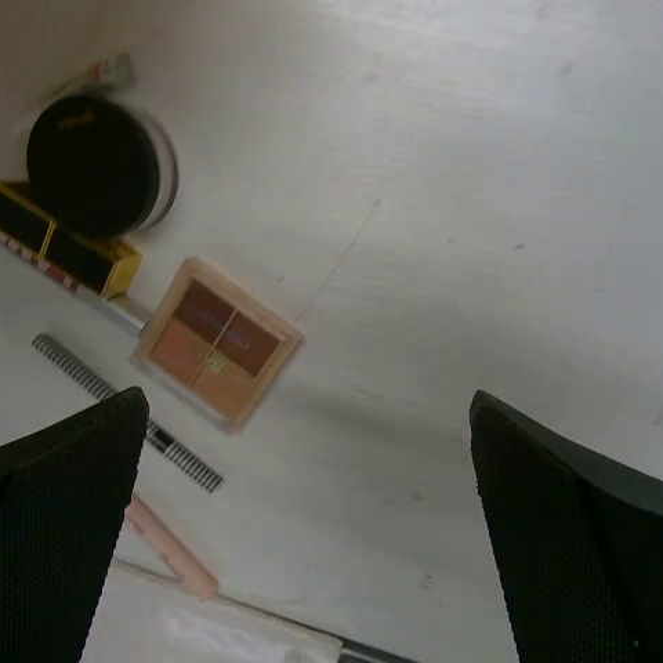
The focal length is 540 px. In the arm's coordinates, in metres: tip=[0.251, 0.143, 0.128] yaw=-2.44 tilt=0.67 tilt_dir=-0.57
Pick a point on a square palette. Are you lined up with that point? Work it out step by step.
Square palette: pixel (217, 341)
Where the gripper would land if it went straight down: (371, 315)
Offset right in the image ≈ -0.076 m
Offset up in the image ≈ -0.016 m
Image right, in the arm's axes = (cos(yaw), sin(yaw)) = (cos(-2.44), sin(-2.44)) = (-0.764, -0.645)
Image up, in the arm's axes = (-sin(yaw), cos(yaw)) = (0.645, -0.764)
Move = offset right × image right + offset up × image up = -0.076 × (-0.764, -0.645) + (-0.016) × (0.645, -0.764) = (0.048, 0.061) m
New position = tip + move = (0.251, 0.143) + (0.048, 0.061) = (0.299, 0.204) m
Distance to move = √(0.048² + 0.061²) = 0.078 m
Lined up (within 0.02 m)? 0.078 ≥ 0.02, so no
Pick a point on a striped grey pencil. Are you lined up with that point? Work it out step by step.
Striped grey pencil: pixel (189, 463)
Where the gripper would land if it went straight down: (371, 315)
Offset right in the image ≈ -0.100 m
Offset up in the image ≈ -0.091 m
Image right, in the arm's axes = (cos(yaw), sin(yaw)) = (cos(-2.44), sin(-2.44)) = (-0.764, -0.645)
Image up, in the arm's axes = (-sin(yaw), cos(yaw)) = (0.645, -0.764)
Move = offset right × image right + offset up × image up = -0.100 × (-0.764, -0.645) + (-0.091) × (0.645, -0.764) = (0.018, 0.134) m
New position = tip + move = (0.251, 0.143) + (0.018, 0.134) = (0.269, 0.277) m
Distance to move = √(0.018² + 0.134²) = 0.135 m
Lined up (within 0.02 m)? 0.135 ≥ 0.02, so no
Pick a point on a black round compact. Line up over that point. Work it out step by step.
Black round compact: pixel (94, 163)
Where the gripper would land if it went straight down: (371, 315)
Offset right in the image ≈ -0.120 m
Offset up in the image ≈ 0.069 m
Image right, in the arm's axes = (cos(yaw), sin(yaw)) = (cos(-2.44), sin(-2.44)) = (-0.764, -0.645)
Image up, in the arm's axes = (-sin(yaw), cos(yaw)) = (0.645, -0.764)
Move = offset right × image right + offset up × image up = -0.120 × (-0.764, -0.645) + 0.069 × (0.645, -0.764) = (0.136, 0.025) m
New position = tip + move = (0.251, 0.143) + (0.136, 0.025) = (0.387, 0.168) m
Distance to move = √(0.136² + 0.025²) = 0.138 m
Lined up to begin with (within 0.02 m)? 0.138 ≥ 0.02, so no
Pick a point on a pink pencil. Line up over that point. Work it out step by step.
Pink pencil: pixel (170, 546)
Where the gripper would land if it went straight down: (371, 315)
Offset right in the image ≈ -0.116 m
Offset up in the image ≈ -0.148 m
Image right, in the arm's axes = (cos(yaw), sin(yaw)) = (cos(-2.44), sin(-2.44)) = (-0.764, -0.645)
Image up, in the arm's axes = (-sin(yaw), cos(yaw)) = (0.645, -0.764)
Move = offset right × image right + offset up × image up = -0.116 × (-0.764, -0.645) + (-0.148) × (0.645, -0.764) = (-0.007, 0.188) m
New position = tip + move = (0.251, 0.143) + (-0.007, 0.188) = (0.244, 0.331) m
Distance to move = √((-0.007)² + 0.188²) = 0.188 m
Lined up to begin with (within 0.02 m)? 0.188 ≥ 0.02, so no
